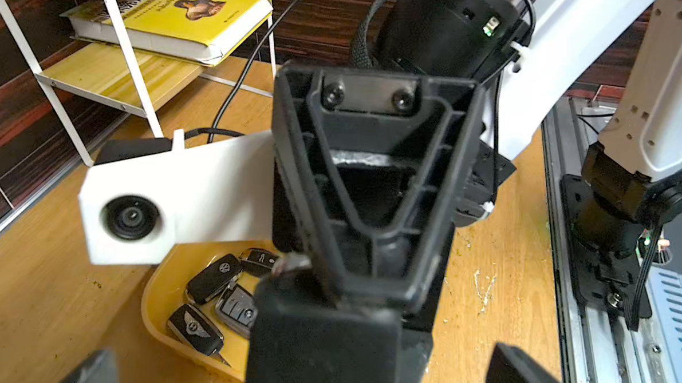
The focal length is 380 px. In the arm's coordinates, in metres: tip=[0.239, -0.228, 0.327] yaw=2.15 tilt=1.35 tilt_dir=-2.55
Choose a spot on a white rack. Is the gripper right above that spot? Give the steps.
White rack: pixel (120, 41)
Where the gripper would land: below the image
Error right in the image ≈ -0.184 m
Error up in the image ≈ 0.322 m
Image right, in the arm's axes = (cos(yaw), sin(yaw)) = (cos(2.15), sin(2.15)) = (-0.547, 0.837)
Image up, in the arm's axes = (-sin(yaw), cos(yaw)) = (-0.837, -0.547)
Move = error right * image right + error up * image up = -0.184 * (-0.547, 0.837) + 0.322 * (-0.837, -0.547) = (-0.169, -0.330) m
New position = tip + move = (0.239, -0.228) + (-0.169, -0.330) = (0.070, -0.558) m
Length of the move = sqrt((-0.169)^2 + (-0.330)^2) = 0.371 m
Lined up (within 0.02 m)? 0.371 >= 0.02, so no
